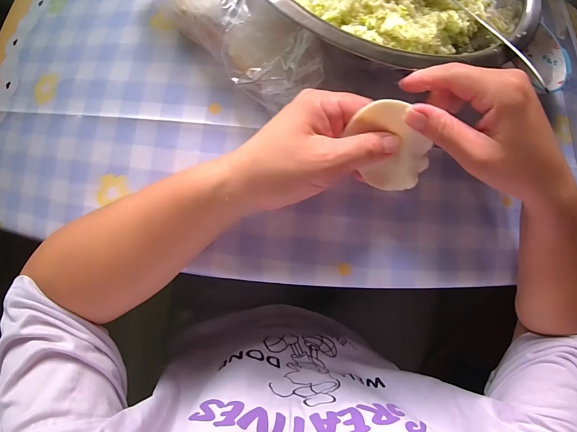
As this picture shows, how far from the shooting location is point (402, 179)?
0.781 feet

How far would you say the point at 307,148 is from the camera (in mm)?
208

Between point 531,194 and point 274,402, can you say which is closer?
point 531,194

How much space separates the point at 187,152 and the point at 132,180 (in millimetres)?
57

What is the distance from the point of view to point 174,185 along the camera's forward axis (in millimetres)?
224

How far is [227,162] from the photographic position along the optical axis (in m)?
0.223

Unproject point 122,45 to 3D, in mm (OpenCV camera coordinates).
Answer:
(-169, -163, 288)

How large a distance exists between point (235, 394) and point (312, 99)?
0.813 feet

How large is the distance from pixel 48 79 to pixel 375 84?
338 mm

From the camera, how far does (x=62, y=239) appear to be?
8.51 inches

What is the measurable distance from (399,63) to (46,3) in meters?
0.418

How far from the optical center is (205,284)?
486 mm

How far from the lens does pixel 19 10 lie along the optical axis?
29.1 centimetres

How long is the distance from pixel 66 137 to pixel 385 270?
1.053ft

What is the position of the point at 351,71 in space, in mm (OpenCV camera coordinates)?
(53, -122, 273)

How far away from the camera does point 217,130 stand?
0.287m

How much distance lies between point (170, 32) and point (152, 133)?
104 mm

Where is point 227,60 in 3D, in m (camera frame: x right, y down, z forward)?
(-0.049, -0.122, 0.253)

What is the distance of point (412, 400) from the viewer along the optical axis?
1.072ft

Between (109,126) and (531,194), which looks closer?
(531,194)
